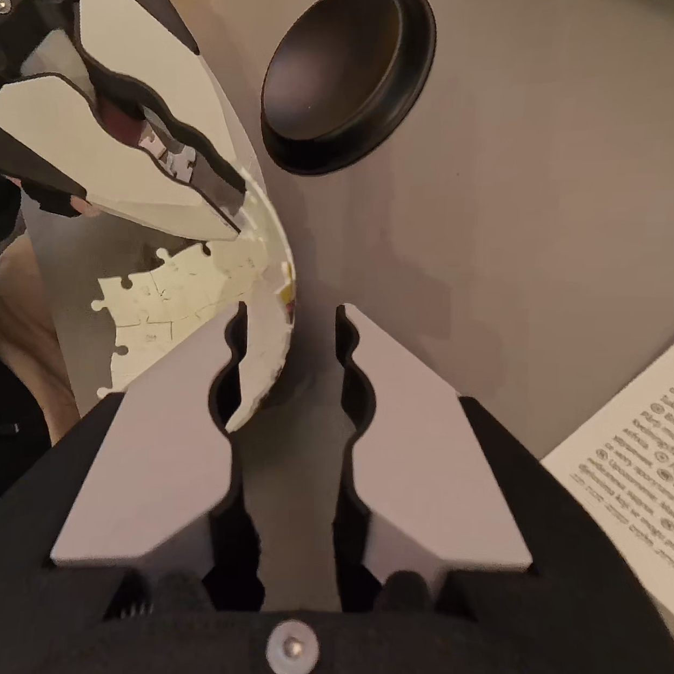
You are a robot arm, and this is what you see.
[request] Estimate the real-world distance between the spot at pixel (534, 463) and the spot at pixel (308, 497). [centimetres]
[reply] 11.4 cm
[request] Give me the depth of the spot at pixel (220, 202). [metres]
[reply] 0.236 m
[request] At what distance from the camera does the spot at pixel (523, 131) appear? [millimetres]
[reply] 164 mm
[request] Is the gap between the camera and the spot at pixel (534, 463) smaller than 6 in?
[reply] Yep
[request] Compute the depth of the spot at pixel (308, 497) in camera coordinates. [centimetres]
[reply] 17.6 cm
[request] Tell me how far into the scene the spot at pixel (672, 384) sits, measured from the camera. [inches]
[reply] 5.1 in
